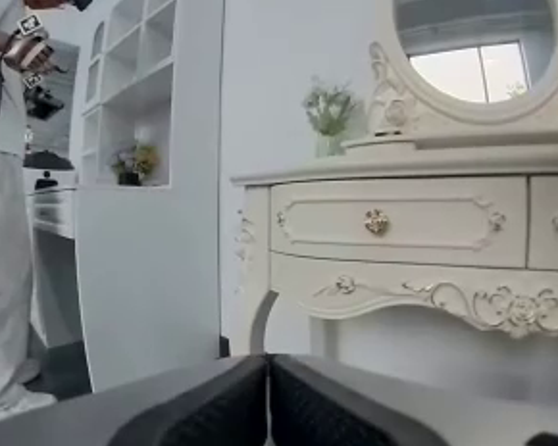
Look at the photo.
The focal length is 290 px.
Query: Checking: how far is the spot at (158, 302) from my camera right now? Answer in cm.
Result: I'd say 99.2 cm.
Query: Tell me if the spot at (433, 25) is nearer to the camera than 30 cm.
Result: no
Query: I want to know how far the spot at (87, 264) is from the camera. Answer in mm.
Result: 765 mm.
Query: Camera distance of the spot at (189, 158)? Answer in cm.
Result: The camera is 108.2 cm from the spot at (189, 158).
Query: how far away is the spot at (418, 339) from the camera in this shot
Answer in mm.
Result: I'd say 812 mm.
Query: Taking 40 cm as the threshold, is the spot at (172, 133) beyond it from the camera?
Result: yes
